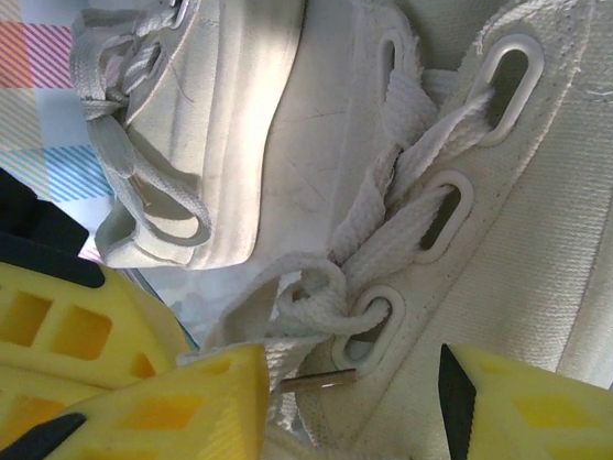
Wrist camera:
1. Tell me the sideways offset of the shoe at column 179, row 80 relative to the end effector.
Compared with the fingertips, the shoe at column 179, row 80 sits off to the side by 8.8 cm to the left.
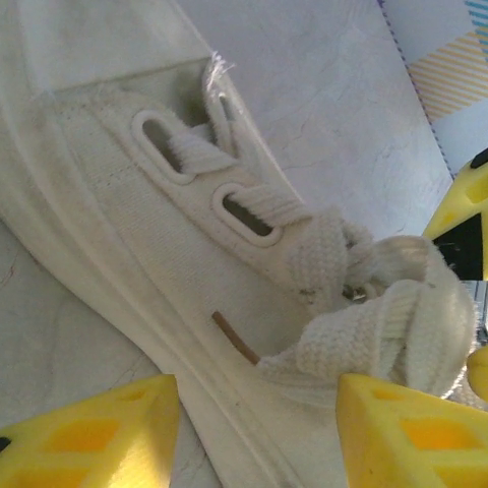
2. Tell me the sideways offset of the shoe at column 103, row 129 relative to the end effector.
Compared with the fingertips, the shoe at column 103, row 129 sits off to the side by 4.1 cm to the left.
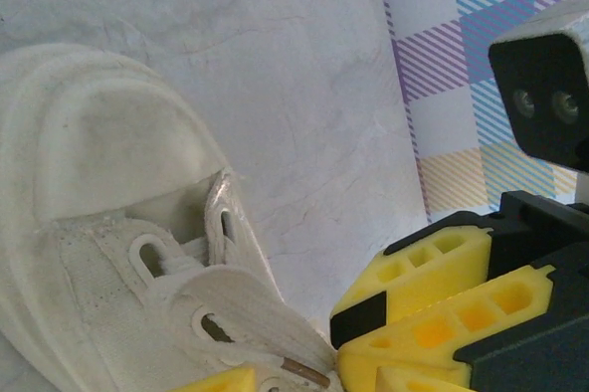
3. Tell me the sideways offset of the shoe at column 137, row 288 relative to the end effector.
Compared with the fingertips, the shoe at column 137, row 288 sits off to the side by 5.4 cm to the left.
